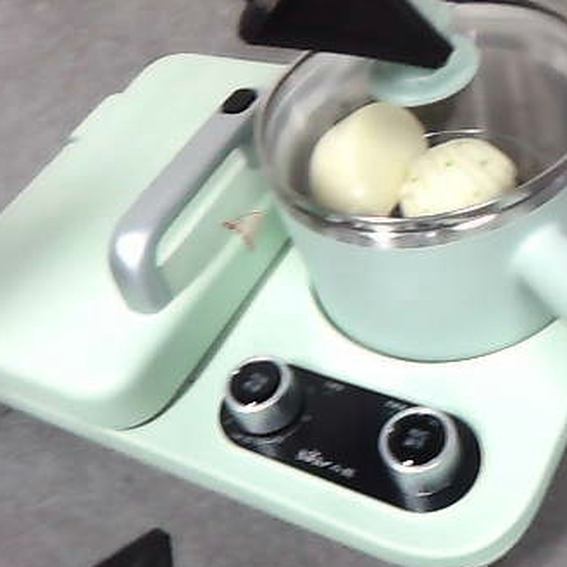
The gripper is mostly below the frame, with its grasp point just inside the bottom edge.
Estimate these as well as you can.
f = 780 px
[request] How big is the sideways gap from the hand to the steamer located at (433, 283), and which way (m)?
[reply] 0.023m right
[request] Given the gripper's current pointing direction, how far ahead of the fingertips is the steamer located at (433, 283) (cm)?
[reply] ~20.9cm
